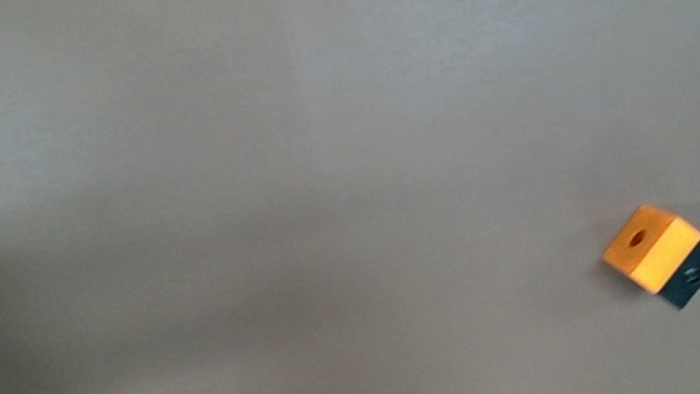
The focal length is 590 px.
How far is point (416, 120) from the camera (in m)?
0.609
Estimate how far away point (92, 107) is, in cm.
60.6
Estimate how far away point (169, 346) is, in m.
0.648
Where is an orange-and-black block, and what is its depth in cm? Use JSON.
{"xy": [658, 250], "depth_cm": 56.0}
